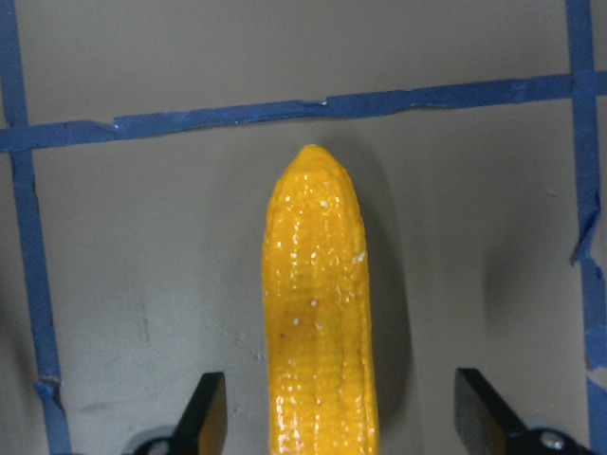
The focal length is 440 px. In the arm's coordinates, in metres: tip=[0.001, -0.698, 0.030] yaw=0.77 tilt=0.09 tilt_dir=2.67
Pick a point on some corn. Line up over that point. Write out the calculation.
Corn: pixel (315, 269)
Spot straight below the gripper: (338, 389)
Gap right in the picture ≈ -0.008 m
Gap up in the picture ≈ 0.045 m
Picture right, in the arm's axes = (cos(yaw), sin(yaw)) = (cos(0.77), sin(0.77)) = (0.718, 0.696)
Picture up, in the arm's axes = (-sin(yaw), cos(yaw)) = (-0.696, 0.718)
Move = gap right × picture right + gap up × picture up = -0.008 × (0.718, 0.696) + 0.045 × (-0.696, 0.718) = (-0.037, 0.027) m
Goal = tip + move = (0.001, -0.698) + (-0.037, 0.027) = (-0.036, -0.671) m
Distance to move = √((-0.037)² + 0.027²) = 0.046 m
Lined up already (within 0.02 m)? 0.046 ≥ 0.02, so no
